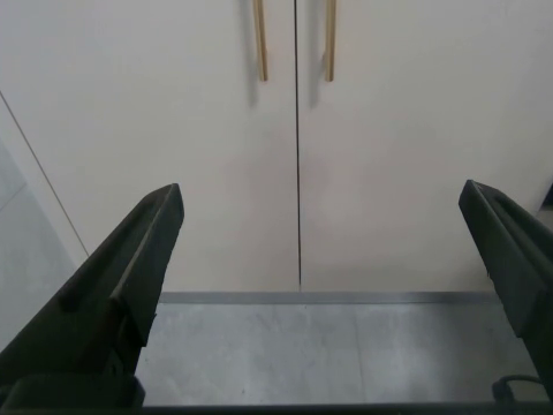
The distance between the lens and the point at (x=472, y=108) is 50 cm.
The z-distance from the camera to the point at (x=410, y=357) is 76 cm.
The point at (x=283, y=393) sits 72 cm from the camera.
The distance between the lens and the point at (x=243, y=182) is 60 cm.
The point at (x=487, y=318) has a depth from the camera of 82 cm.
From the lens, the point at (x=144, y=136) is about 56 cm away.
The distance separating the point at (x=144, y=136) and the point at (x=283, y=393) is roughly 53 cm.
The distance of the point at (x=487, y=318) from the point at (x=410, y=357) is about 21 cm.
